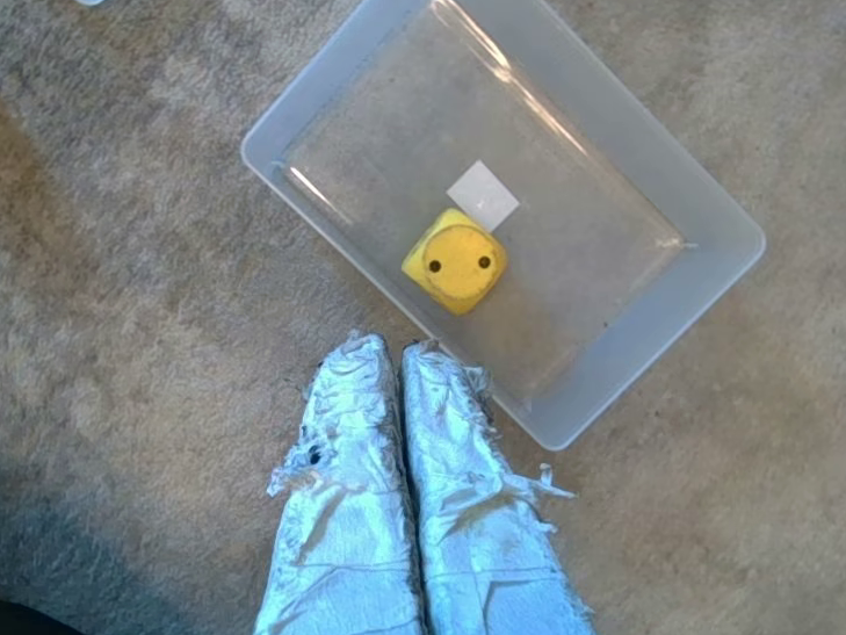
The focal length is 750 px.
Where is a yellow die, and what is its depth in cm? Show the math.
Position in the image: (453, 266)
Endpoints: (424, 234), (489, 290)
Size in pixels = sqrt((489 - 424)^2 + (290 - 234)^2) = 86 px
Real size: about 5.3 cm
Distance from the camera = focal length * real size / size in pixels = 750 * 5.3 / 86 = 46.2 cm
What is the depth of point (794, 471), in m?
0.533
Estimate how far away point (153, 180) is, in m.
0.499
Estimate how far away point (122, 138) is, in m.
0.495
